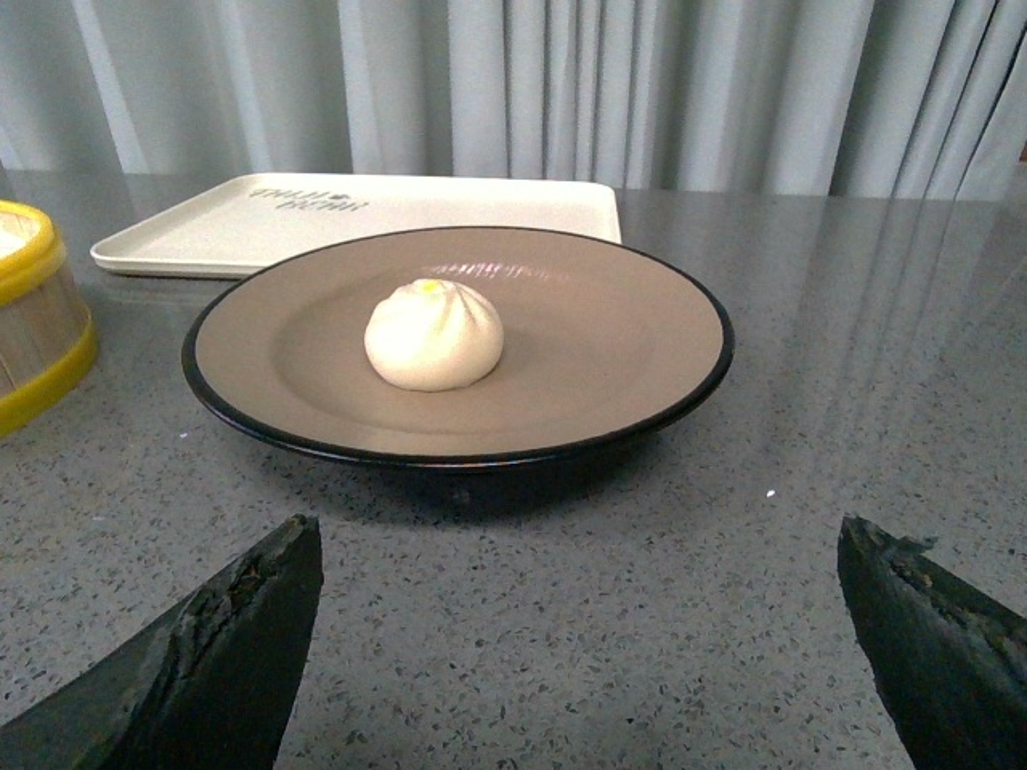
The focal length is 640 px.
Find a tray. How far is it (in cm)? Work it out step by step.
Position in the image: (259, 220)
Opposite edges: (106, 237), (612, 192)
Span in pixels = √((612 - 106)² + (237 - 192)²) = 508 px
Actual span ≈ 42.6 cm
Depth = focal length × actual span / span in pixels = 640 × 42.6 / 508 = 53.7 cm
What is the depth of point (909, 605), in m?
0.083
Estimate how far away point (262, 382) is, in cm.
23.9
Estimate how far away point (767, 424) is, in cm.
29.0
